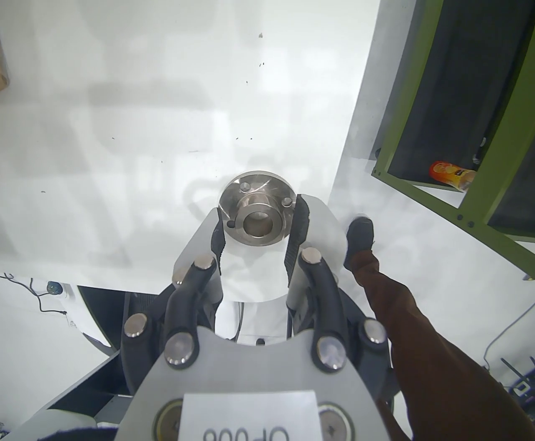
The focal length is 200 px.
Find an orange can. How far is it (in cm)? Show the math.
Position in the image: (452, 175)
Endpoints: (446, 184), (455, 165)
Size in pixels = sqrt((455 - 446)**2 + (184 - 165)**2) = 21 px
Actual size ~ 6.2 cm
Depth = focal length * actual size / size in pixels = 200 * 6.2 / 21 = 59.0 cm
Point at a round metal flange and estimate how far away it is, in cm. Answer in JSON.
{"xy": [255, 191], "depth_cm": 12.9}
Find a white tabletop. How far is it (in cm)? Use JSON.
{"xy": [126, 124], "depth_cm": 12.2}
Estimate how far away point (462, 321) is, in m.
1.210
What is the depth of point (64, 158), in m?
0.131
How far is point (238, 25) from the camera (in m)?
0.100
